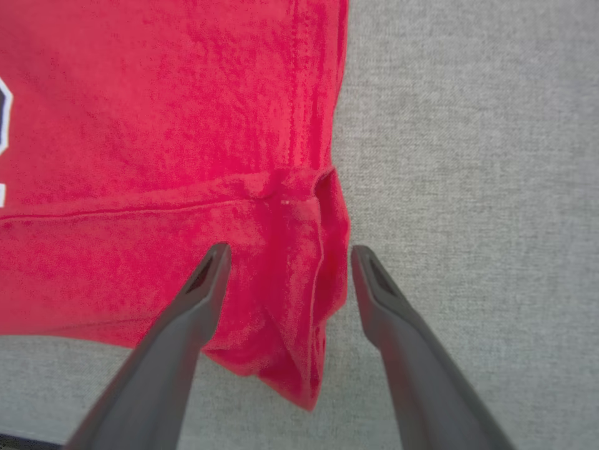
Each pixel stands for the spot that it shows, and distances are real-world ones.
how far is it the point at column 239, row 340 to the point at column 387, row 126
10.2 cm.
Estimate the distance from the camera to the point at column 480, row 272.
12.4 cm.
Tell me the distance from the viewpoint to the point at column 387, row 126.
12.5 cm.
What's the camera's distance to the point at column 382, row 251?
12.4 cm.
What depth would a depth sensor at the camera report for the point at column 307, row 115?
11.9 cm.
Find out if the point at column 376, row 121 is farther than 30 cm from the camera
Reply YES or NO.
NO.
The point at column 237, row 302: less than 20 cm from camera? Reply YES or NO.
YES.
